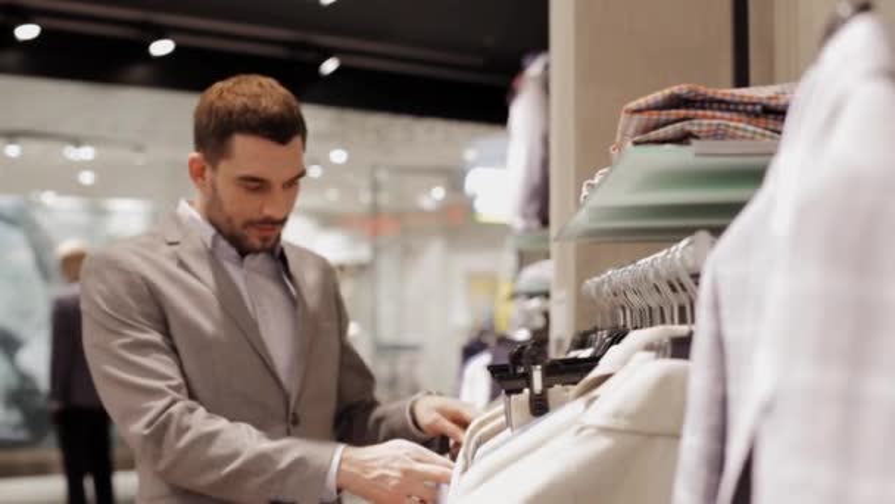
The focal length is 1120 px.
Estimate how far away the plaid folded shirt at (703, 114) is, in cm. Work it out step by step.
Edge pixels: (618, 122), (789, 107)
Physical size: about 21.7 cm
Apparent size = sqrt((789 - 618)^2 + (122 - 107)^2) = 172 px
Distance = focal length * physical size / apparent size = 1120 * 21.7 / 172 = 141.3 cm
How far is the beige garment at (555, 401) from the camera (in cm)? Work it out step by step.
Edge pixels: (504, 413), (573, 392)
Physical size: about 9.7 cm
Apparent size = sqrt((573 - 504)^2 + (413 - 392)^2) = 72 px
Distance = focal length * physical size / apparent size = 1120 * 9.7 / 72 = 150.9 cm
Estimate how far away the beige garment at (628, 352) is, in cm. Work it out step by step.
Edge pixels: (570, 395), (689, 326)
Physical size: about 15.1 cm
Apparent size = sqrt((689 - 570)^2 + (395 - 326)^2) = 138 px
Distance = focal length * physical size / apparent size = 1120 * 15.1 / 138 = 122.6 cm
